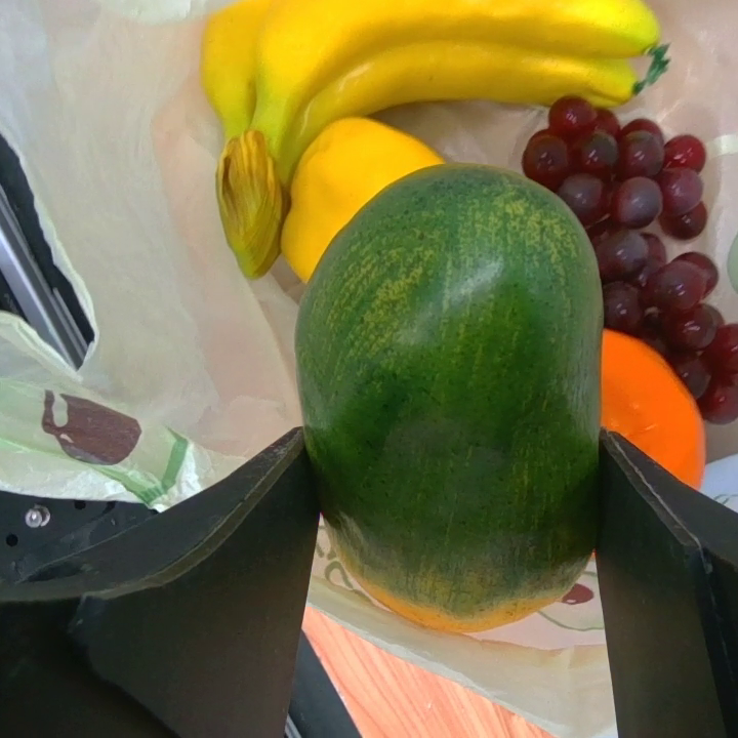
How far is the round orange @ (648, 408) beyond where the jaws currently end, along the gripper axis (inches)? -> roughly 1.4in
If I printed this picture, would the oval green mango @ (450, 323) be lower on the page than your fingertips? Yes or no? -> no
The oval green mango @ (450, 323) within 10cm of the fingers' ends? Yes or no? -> yes
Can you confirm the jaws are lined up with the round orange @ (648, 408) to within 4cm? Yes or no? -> no
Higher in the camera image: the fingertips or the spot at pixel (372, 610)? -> the fingertips
